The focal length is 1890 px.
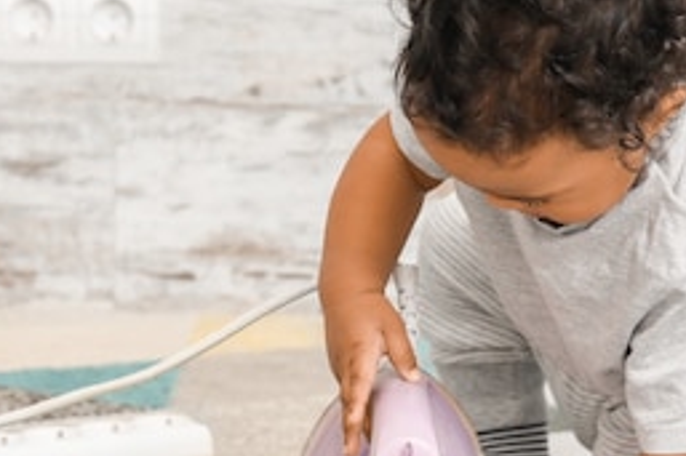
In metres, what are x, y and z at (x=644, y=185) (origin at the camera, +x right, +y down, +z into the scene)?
(0.15, -0.02, 0.92)

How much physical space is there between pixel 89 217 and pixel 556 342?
0.73m

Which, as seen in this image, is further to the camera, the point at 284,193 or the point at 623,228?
the point at 284,193

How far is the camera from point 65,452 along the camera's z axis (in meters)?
1.15

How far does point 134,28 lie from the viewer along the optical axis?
164 cm

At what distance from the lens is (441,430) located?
95cm

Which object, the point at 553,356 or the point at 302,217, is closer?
the point at 553,356

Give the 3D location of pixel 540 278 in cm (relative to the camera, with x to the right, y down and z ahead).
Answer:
(10, 3, 98)

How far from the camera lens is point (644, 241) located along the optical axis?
0.93m

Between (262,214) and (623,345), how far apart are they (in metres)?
0.75

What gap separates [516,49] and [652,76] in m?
0.07

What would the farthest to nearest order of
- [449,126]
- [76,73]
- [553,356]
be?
[76,73] → [553,356] → [449,126]

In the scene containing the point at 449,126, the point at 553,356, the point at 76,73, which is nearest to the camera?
the point at 449,126

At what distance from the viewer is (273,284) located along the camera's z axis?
1695 millimetres

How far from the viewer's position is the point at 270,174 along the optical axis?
1.67m

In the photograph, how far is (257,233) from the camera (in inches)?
66.4

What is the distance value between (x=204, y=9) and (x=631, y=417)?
78 cm

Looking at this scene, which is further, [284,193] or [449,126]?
[284,193]

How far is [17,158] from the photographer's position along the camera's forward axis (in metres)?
1.66

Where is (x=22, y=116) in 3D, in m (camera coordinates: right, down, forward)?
(-0.28, -0.10, 1.65)

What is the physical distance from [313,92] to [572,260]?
0.74 m

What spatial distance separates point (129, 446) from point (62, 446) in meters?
0.04

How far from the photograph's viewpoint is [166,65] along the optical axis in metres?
1.65
